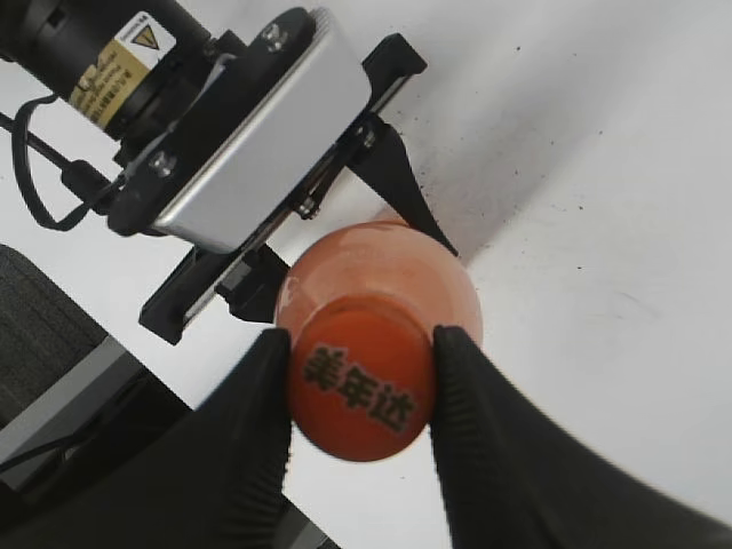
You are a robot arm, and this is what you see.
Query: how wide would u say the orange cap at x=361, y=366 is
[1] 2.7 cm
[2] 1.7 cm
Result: 1
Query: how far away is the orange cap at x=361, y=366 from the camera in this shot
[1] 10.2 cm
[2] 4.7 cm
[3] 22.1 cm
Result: 1
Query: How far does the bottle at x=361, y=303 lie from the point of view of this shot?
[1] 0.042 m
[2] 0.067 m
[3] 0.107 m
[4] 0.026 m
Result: 3
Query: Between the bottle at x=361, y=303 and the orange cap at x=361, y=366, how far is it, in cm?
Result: 1.2 cm
